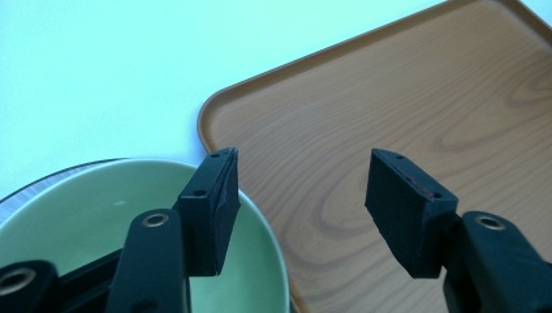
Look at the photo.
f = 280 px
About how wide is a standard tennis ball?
About 6.7 centimetres

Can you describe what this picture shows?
Two dark gripper fingers reach over a pale green bowl and a brown tray with wood grain on a pale surface.

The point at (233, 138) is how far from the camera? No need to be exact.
Somewhere near 21 cm.

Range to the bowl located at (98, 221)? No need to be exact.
Depth: 15 cm.

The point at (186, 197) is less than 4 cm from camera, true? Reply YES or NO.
NO

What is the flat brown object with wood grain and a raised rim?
A wooden tray

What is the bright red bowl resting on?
The bowl is pale green, not red, and it seems to rest on something with a striped rim.

